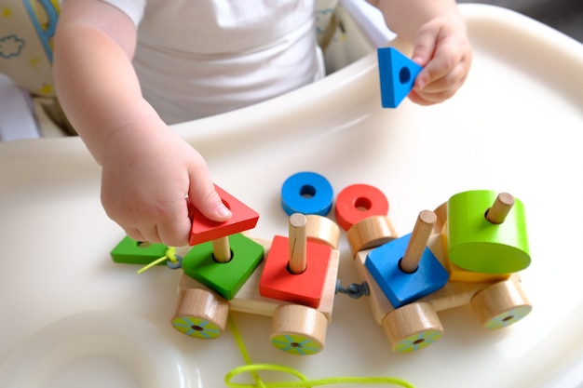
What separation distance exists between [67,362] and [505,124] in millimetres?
502

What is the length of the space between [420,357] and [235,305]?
0.51ft

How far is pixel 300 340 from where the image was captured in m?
0.40

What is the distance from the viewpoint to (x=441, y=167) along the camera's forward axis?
0.55 metres

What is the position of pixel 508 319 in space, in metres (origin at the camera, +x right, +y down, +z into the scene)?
(0.18, 0.10, 0.43)

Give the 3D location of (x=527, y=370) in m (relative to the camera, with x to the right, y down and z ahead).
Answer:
(0.19, 0.14, 0.42)

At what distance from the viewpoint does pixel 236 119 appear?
1.80 ft

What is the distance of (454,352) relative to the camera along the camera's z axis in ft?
1.41

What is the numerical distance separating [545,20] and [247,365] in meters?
1.13

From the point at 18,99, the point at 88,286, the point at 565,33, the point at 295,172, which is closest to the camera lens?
the point at 88,286

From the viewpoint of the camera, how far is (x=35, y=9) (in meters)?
0.60

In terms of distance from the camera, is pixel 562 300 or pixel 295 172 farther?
pixel 295 172

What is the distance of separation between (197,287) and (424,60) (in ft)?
1.03

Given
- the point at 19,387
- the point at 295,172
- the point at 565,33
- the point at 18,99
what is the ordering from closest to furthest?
1. the point at 19,387
2. the point at 295,172
3. the point at 18,99
4. the point at 565,33

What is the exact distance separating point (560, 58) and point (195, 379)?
55cm

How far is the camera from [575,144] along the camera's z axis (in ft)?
1.88

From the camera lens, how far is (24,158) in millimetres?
515

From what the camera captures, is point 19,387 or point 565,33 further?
point 565,33

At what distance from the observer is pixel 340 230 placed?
51 cm

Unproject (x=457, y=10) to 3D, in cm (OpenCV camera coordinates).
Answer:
(19, -21, 61)

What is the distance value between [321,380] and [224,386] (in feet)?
0.25

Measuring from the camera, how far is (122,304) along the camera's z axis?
1.47 feet

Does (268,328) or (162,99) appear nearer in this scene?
(268,328)
